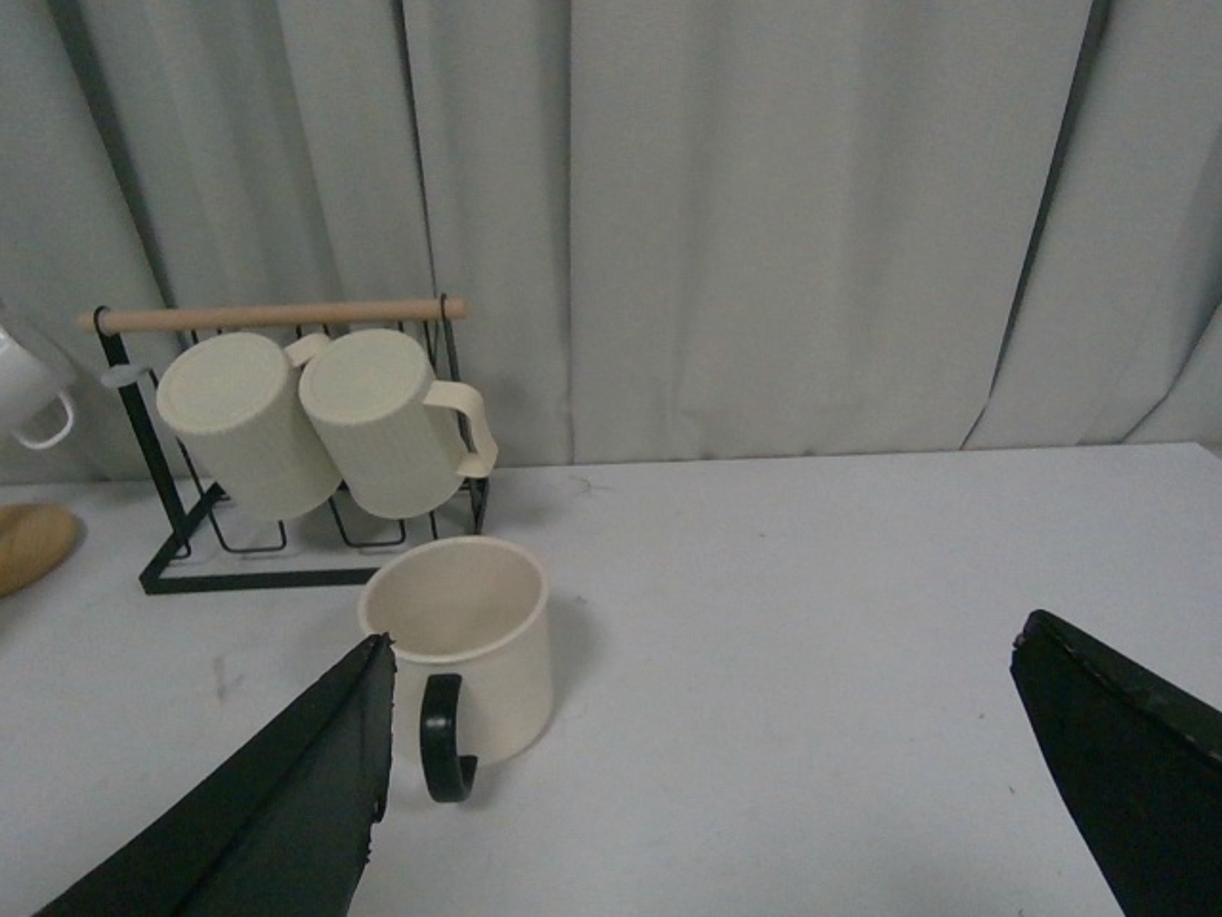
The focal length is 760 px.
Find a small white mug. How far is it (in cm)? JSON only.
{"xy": [379, 409], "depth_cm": 42.6}
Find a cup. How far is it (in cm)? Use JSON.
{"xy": [461, 602], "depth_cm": 43.9}
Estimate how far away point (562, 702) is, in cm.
43.3
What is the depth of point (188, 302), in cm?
55.7
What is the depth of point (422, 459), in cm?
46.1
